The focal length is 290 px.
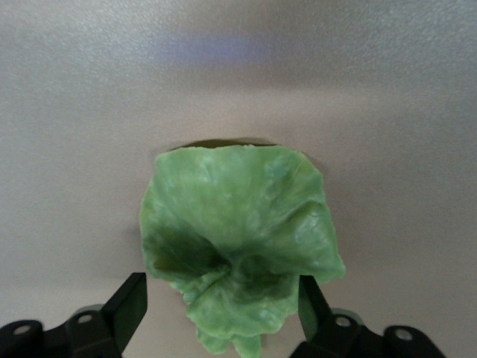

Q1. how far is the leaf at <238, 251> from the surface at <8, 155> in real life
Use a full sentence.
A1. The 3D distance between the surface at <8, 155> and the leaf at <238, 251> comes to 11.8 centimetres.

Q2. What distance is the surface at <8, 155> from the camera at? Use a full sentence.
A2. Relative to the camera, the surface at <8, 155> sits at a depth of 13.6 centimetres.

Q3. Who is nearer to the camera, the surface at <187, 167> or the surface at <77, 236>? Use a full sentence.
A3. Checking the surface at <187, 167> against the surface at <77, 236>, the one with less depth is the surface at <187, 167>.

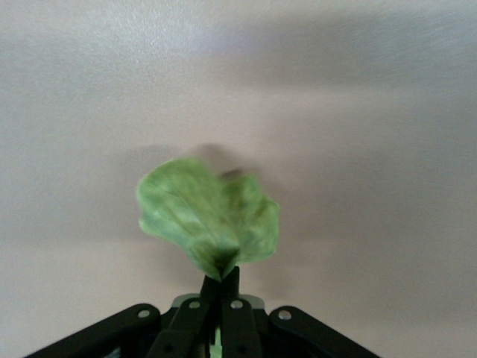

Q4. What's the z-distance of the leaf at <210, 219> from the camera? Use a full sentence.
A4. In camera coordinates, the leaf at <210, 219> has a depth of 16.3 centimetres.

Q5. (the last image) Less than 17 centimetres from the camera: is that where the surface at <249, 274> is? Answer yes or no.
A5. no

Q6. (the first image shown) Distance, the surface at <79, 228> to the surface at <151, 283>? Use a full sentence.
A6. The actual distance between the surface at <79, 228> and the surface at <151, 283> is close to 5.1 centimetres.

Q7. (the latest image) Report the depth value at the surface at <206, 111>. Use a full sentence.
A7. Along the camera's viewing axis, the surface at <206, 111> is 16.6 centimetres out.

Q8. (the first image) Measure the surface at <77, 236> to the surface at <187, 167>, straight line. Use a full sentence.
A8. Between the surface at <77, 236> and the surface at <187, 167>, the distance is 8.2 centimetres.

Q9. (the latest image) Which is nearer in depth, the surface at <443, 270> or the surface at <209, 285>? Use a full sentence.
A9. Between the surface at <443, 270> and the surface at <209, 285>, the one more in the foreground is the surface at <209, 285>.

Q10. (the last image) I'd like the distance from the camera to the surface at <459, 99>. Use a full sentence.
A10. In camera coordinates, the surface at <459, 99> has a depth of 15.7 centimetres.

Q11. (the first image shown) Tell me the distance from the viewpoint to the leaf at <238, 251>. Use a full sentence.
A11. The leaf at <238, 251> is at a depth of 13.8 centimetres.

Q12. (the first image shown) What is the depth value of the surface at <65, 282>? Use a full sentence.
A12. The surface at <65, 282> is at a depth of 17.2 centimetres.

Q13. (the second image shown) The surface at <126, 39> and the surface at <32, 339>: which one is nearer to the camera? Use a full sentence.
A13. Of the surface at <126, 39> and the surface at <32, 339>, the lower depth value goes to the surface at <126, 39>.

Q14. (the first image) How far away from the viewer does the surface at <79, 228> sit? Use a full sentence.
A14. Looking through the camera, the surface at <79, 228> is about 15.4 centimetres away.

